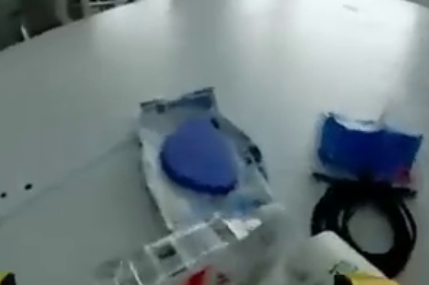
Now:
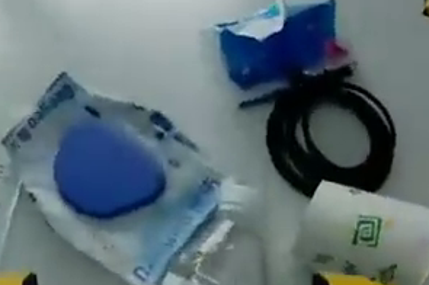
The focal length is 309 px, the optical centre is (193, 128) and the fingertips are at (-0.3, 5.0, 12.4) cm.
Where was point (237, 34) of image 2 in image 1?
[336, 122]
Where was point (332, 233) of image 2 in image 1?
[318, 260]
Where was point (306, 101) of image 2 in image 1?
[358, 195]
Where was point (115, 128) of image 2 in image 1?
[222, 141]
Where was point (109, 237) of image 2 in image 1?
[172, 195]
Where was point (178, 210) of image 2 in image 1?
[228, 207]
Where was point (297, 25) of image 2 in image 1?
[385, 141]
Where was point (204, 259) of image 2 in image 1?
[228, 228]
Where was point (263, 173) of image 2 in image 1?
[299, 221]
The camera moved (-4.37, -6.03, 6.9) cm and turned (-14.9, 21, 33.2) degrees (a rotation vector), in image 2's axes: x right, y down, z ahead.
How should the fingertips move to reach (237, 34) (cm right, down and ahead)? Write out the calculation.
Same point in image 1: (336, 122)
Lens distortion: too large to triangulate
Depth by eye ~ 27.6 cm
Right of the camera ~ 4.1 cm
Down from the camera ~ -8.8 cm
Offset = (right, down, depth) - fingertips = (4.1, -8.8, 27.6) - (-0.3, 5.0, 12.4) = (4.4, -13.8, 15.2) cm
Between the fingers? no
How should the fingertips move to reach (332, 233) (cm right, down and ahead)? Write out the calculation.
Same point in image 1: (318, 260)
Lens distortion: too large to triangulate
Depth by eye ~ 16.7 cm
Right of the camera ~ 8.4 cm
Down from the camera ~ 6.4 cm
Offset = (right, down, depth) - fingertips = (8.4, 6.4, 16.7) - (-0.3, 5.0, 12.4) = (8.7, 1.4, 4.3) cm
Between the fingers? no
